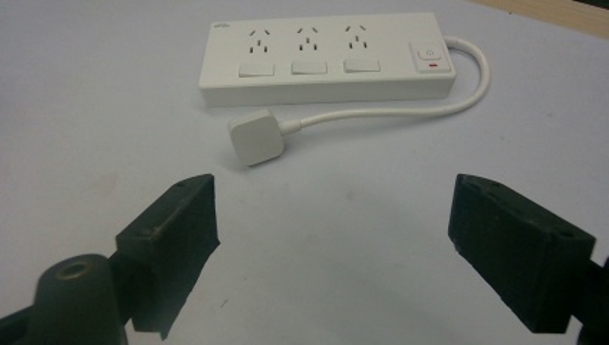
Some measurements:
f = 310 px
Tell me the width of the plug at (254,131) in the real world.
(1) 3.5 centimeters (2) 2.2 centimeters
1
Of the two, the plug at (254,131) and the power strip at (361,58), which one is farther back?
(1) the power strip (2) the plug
1
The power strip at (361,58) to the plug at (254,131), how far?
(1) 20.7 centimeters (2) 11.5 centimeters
2
